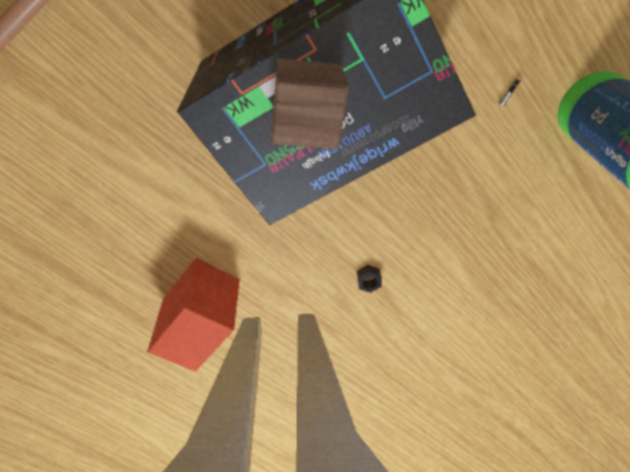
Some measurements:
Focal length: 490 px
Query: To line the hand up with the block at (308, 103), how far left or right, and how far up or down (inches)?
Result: 0.3 inches right, then 0.2 inches up
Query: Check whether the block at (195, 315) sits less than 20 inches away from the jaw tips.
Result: yes
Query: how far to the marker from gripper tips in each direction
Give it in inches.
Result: 5.8 inches left, then 1.1 inches up, then 8.3 inches forward
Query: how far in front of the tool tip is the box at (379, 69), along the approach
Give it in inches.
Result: 5.8 inches
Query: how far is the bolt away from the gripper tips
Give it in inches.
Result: 10.7 inches
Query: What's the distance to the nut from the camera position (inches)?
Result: 15.9 inches
